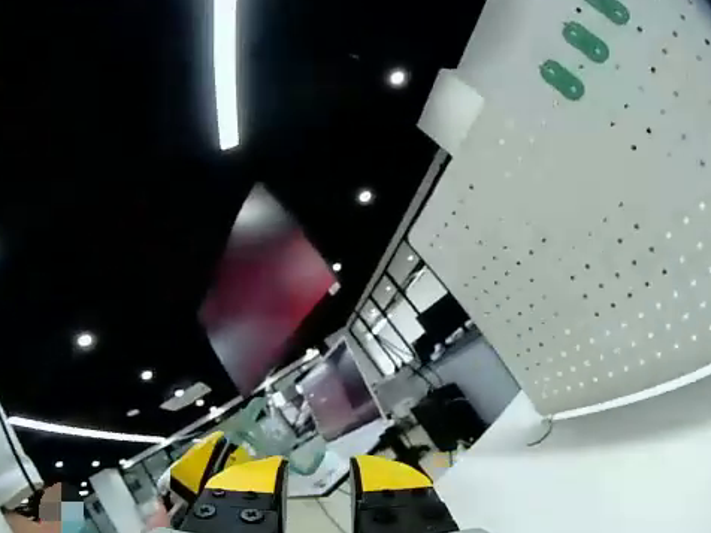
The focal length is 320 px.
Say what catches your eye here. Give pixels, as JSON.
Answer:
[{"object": "green hook", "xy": [265, 426]}]

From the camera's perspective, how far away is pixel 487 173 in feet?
1.093

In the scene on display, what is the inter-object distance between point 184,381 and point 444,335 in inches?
157.09

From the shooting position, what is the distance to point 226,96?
58.69 inches

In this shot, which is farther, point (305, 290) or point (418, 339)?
point (418, 339)

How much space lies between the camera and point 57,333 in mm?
2030

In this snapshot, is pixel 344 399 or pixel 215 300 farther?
pixel 215 300

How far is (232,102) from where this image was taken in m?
1.548

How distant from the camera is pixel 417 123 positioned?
305.9cm

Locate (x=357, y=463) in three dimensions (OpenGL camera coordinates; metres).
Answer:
(0.002, -0.066, -0.092)

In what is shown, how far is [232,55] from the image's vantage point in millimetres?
1300

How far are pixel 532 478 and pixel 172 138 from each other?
2.422 metres

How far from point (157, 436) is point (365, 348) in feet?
15.298

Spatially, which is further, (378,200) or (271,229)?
(378,200)

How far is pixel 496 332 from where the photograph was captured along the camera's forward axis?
428 mm

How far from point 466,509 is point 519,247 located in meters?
0.349

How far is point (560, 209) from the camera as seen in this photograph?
27.5 centimetres

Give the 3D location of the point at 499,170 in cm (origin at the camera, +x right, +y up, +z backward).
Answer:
(16.2, 11.0, -31.7)
